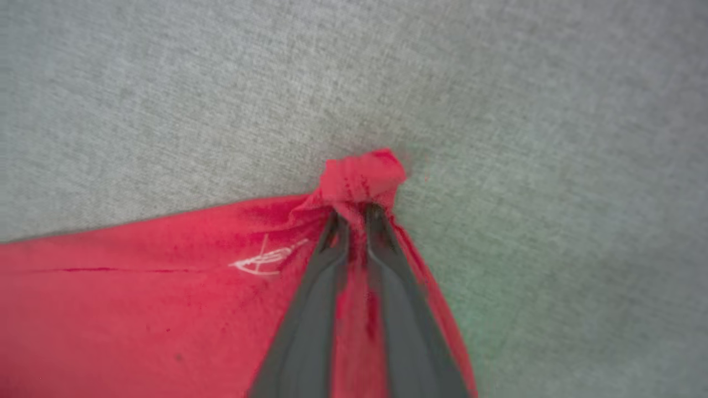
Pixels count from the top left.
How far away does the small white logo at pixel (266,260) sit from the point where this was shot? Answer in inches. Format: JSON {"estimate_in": 3.6}
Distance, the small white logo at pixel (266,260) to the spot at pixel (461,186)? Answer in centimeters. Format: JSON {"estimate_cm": 6.9}
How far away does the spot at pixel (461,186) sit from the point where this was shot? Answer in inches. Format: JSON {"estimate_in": 3.4}
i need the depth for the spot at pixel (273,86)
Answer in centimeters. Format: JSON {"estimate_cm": 8.1}
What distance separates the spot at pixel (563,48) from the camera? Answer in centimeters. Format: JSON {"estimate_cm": 7.6}
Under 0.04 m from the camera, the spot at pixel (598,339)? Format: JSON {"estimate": false}
